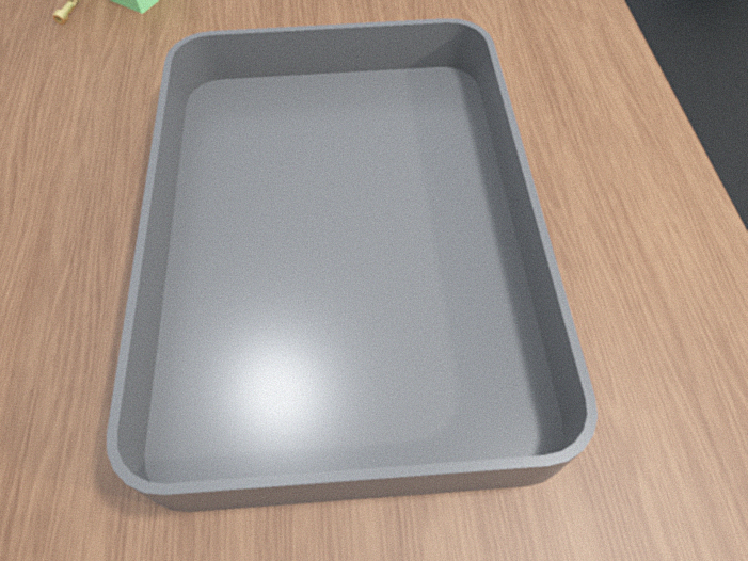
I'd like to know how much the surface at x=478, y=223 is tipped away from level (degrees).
0 deg
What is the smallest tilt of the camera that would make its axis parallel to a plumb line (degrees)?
32 deg
